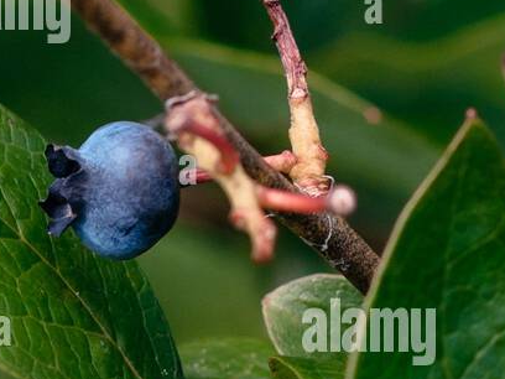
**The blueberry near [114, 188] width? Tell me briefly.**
Close to 1.2 centimetres.

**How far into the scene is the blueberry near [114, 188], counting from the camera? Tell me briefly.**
Close to 22.4 centimetres.

